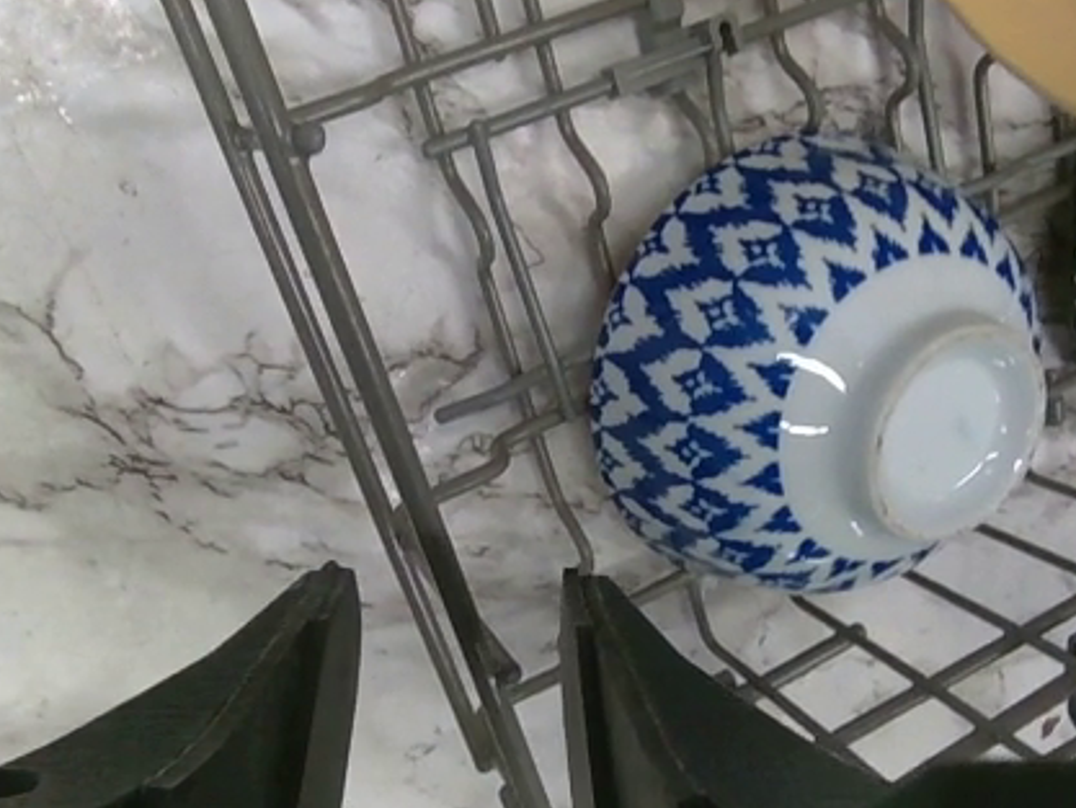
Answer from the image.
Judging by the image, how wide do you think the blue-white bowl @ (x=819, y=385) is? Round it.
10 centimetres
